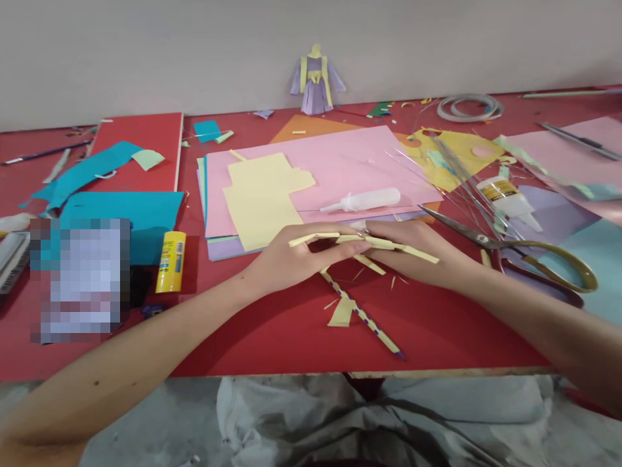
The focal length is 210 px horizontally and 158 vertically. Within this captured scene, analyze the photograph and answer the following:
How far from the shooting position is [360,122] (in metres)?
0.38

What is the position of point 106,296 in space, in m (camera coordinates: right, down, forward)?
(-0.248, 0.101, 0.229)

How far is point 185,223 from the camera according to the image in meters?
0.28

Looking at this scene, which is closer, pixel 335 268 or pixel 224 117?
pixel 335 268

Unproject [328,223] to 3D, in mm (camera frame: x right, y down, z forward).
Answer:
(16, -12, 196)

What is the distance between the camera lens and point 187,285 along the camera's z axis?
0.24 metres

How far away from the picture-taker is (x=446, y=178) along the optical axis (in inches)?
12.65

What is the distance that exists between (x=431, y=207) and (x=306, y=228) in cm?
20.4

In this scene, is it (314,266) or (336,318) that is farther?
(336,318)

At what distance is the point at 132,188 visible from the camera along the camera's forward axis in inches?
11.49

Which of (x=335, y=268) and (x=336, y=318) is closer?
(x=336, y=318)

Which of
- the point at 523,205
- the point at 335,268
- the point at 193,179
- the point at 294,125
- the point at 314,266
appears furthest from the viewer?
the point at 294,125

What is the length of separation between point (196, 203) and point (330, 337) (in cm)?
29.3

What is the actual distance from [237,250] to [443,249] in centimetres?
22.3

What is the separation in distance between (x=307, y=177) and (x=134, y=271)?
287mm

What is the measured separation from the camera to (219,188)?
0.30 meters

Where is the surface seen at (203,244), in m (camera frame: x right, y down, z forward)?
(-0.147, 0.020, 0.267)

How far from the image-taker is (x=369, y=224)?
0.21 metres

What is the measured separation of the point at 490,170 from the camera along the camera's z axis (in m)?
0.33

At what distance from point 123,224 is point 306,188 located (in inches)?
9.64

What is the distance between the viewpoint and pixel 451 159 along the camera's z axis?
339mm

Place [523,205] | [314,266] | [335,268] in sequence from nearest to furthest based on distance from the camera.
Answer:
[314,266]
[335,268]
[523,205]

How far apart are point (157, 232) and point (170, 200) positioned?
7.0cm
